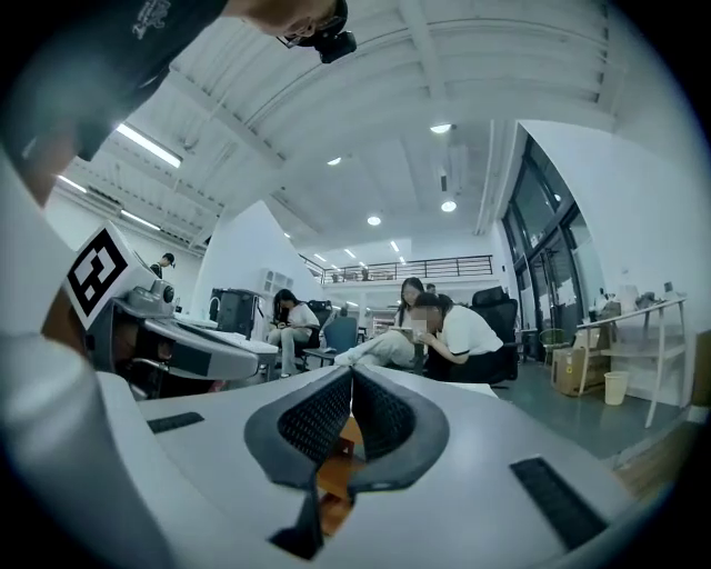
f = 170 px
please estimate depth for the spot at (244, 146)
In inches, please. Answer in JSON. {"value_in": 55.4}
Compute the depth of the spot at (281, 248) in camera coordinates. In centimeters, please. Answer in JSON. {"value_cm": 430.7}
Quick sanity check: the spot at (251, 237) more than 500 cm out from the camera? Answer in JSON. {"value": false}
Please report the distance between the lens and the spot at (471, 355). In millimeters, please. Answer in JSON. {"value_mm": 897}
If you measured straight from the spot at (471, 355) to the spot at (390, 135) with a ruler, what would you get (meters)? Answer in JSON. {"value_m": 1.872}
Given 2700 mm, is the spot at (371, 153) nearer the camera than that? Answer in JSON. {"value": false}
